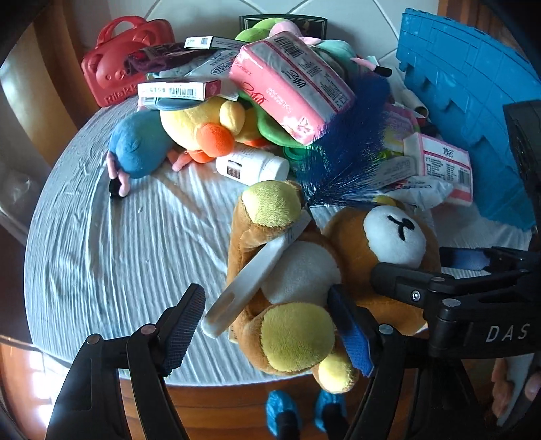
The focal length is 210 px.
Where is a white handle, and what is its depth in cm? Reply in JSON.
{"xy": [257, 267], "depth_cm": 10.8}
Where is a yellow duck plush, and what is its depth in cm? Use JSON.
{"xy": [203, 124], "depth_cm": 19.3}
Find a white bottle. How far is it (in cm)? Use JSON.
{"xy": [254, 165], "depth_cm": 21.5}
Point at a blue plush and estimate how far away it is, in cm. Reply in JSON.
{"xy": [142, 141], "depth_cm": 21.1}
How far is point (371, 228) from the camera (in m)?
0.116
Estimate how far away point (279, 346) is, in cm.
8.2
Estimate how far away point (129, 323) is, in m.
0.175
